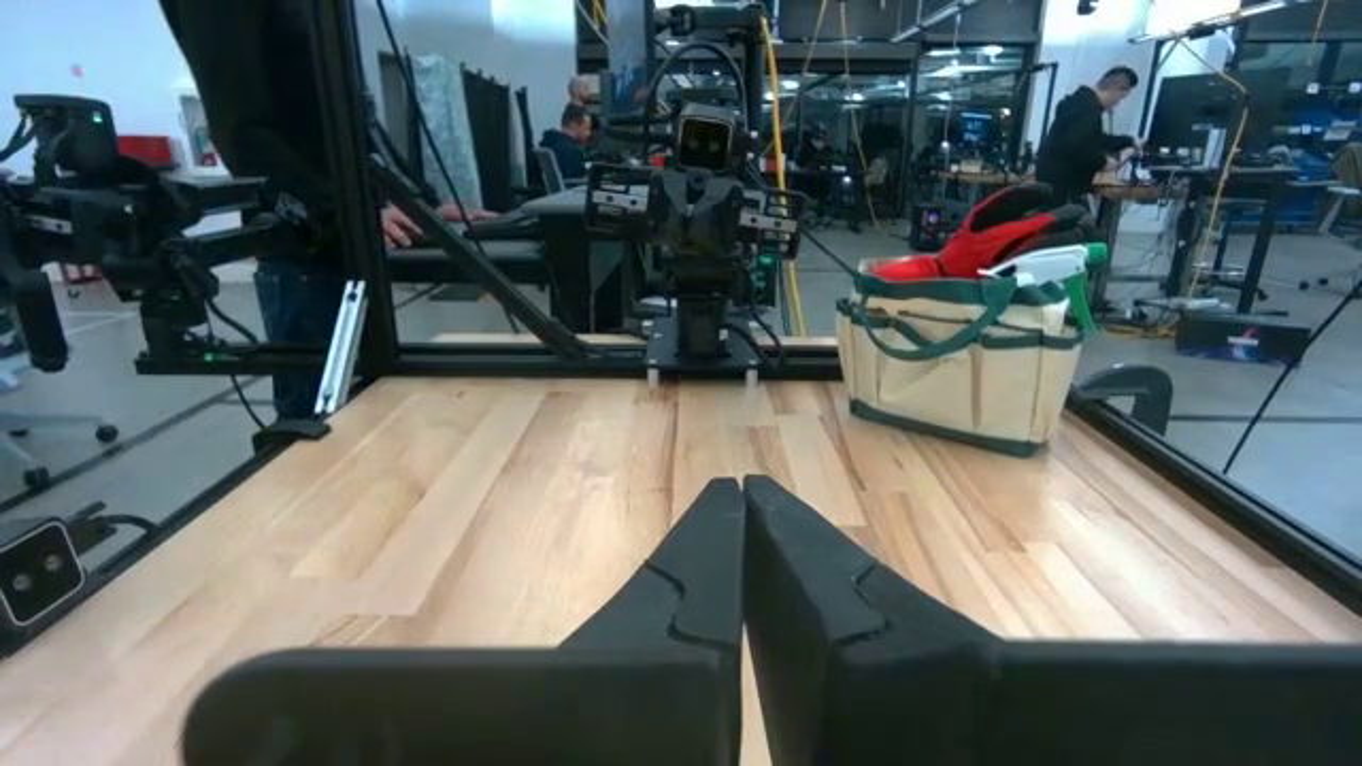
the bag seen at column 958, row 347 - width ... 135 millimetres
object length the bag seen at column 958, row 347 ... 195 millimetres
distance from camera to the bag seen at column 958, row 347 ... 558 millimetres
